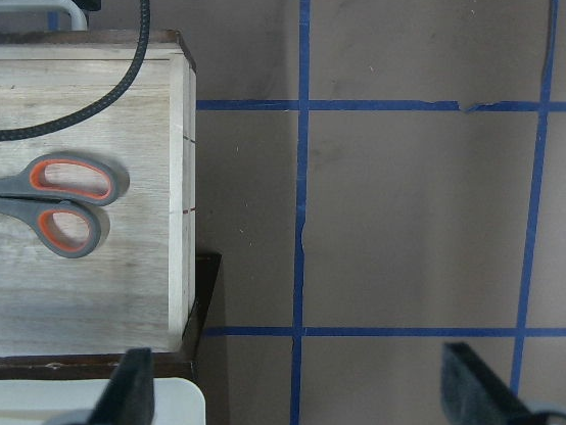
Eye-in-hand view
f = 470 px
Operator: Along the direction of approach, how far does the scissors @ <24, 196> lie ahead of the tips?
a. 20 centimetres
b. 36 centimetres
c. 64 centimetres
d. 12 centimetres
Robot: a
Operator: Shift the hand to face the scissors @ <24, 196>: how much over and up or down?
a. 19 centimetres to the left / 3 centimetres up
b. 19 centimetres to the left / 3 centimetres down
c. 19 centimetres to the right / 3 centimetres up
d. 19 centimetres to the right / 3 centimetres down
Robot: a
